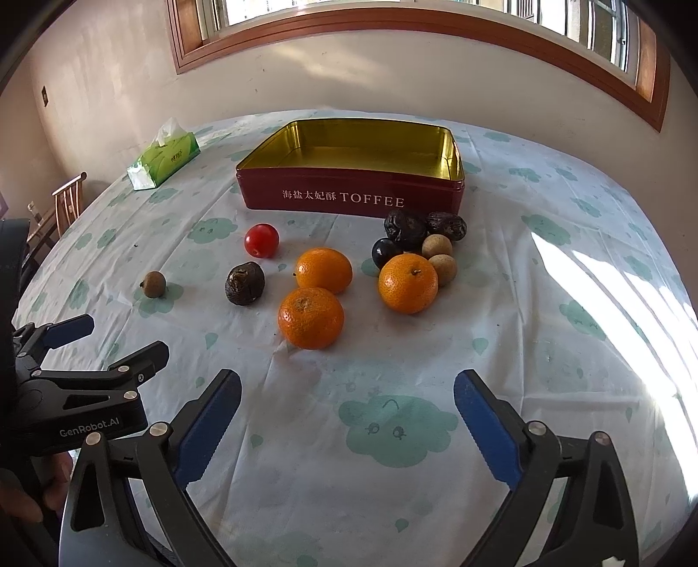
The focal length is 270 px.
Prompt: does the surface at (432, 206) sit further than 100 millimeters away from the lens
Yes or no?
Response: Yes

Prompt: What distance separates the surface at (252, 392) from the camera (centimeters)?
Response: Approx. 15.8 centimeters

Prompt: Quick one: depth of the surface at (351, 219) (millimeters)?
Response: Approx. 254 millimeters

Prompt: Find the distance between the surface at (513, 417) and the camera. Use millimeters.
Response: Approx. 68 millimeters

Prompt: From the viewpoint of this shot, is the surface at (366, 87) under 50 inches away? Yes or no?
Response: Yes

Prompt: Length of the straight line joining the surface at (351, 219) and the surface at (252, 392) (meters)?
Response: Approx. 0.180 meters

